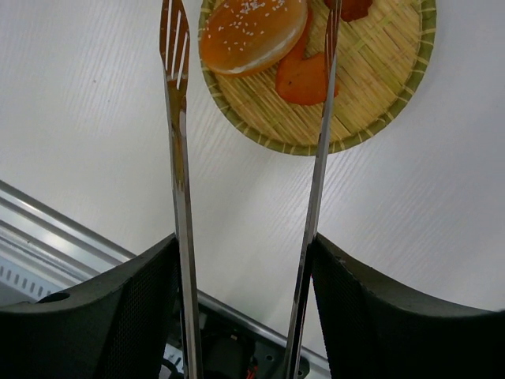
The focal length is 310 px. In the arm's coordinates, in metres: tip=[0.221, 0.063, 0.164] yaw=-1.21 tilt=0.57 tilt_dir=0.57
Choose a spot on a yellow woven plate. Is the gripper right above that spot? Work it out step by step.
Yellow woven plate: at (375, 88)
Where the gripper would land: (267, 163)
Error right in the image ≈ 0.086 m
Error up in the image ≈ 0.068 m
Image right, in the arm's axes = (cos(yaw), sin(yaw)) = (cos(-1.21), sin(-1.21)) = (0.353, -0.936)
Image up, in the arm's axes = (-sin(yaw), cos(yaw)) = (0.936, 0.353)
Move = error right × image right + error up × image up = 0.086 × (0.353, -0.936) + 0.068 × (0.936, 0.353) = (0.094, -0.056) m
Target = tip + move = (0.221, 0.063) + (0.094, -0.056) = (0.315, 0.007) m
Distance to move = √(0.094² + (-0.056)²) = 0.109 m
Lined up (within 0.02 m)? 0.109 ≥ 0.02, so no
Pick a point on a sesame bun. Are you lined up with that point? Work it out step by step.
Sesame bun: at (251, 32)
Where the gripper would land: (267, 163)
Error right in the image ≈ -0.009 m
Error up in the image ≈ 0.102 m
Image right, in the arm's axes = (cos(yaw), sin(yaw)) = (cos(-1.21), sin(-1.21)) = (0.353, -0.936)
Image up, in the arm's axes = (-sin(yaw), cos(yaw)) = (0.936, 0.353)
Move = error right × image right + error up × image up = -0.009 × (0.353, -0.936) + 0.102 × (0.936, 0.353) = (0.092, 0.044) m
Target = tip + move = (0.221, 0.063) + (0.092, 0.044) = (0.313, 0.107) m
Distance to move = √(0.092² + 0.044²) = 0.102 m
Lined up (within 0.02 m)? 0.102 ≥ 0.02, so no
